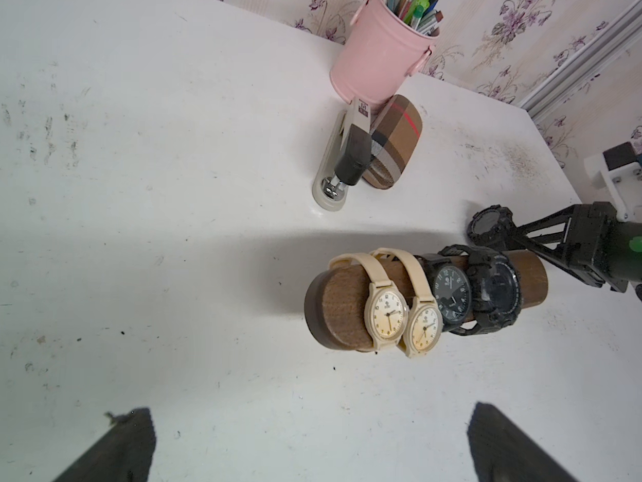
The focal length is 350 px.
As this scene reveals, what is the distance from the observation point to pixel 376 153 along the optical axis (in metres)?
0.384

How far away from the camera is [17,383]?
7.64 inches

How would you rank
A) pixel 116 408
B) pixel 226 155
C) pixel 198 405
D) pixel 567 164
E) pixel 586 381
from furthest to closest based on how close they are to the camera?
1. pixel 567 164
2. pixel 586 381
3. pixel 226 155
4. pixel 198 405
5. pixel 116 408

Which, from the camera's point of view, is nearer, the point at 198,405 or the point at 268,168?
the point at 198,405

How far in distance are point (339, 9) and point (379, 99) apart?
176 mm

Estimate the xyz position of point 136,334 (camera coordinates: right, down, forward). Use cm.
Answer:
(-12.4, 5.8, 23.2)

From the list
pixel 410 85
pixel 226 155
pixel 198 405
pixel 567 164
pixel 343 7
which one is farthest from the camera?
pixel 567 164

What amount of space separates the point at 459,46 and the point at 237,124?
49.8 centimetres

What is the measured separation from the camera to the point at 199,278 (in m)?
0.267

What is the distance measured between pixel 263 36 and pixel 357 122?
7.57 inches

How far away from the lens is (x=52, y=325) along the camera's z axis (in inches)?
8.38

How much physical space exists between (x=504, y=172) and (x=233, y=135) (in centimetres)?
46.2

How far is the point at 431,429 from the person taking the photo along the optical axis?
303mm

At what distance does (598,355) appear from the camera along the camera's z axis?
0.468m

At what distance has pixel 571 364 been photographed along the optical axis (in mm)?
432

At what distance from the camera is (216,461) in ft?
0.728

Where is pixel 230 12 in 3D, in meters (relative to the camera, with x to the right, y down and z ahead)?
(-0.118, -0.278, 0.437)

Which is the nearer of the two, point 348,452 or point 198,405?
point 198,405

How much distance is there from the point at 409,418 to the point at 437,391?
0.042 meters

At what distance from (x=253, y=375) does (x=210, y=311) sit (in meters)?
0.054

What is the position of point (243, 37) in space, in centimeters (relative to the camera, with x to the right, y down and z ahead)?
(-9.8, -23.9, 42.5)

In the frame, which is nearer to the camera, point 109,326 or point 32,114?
point 109,326

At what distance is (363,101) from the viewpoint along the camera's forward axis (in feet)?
1.373
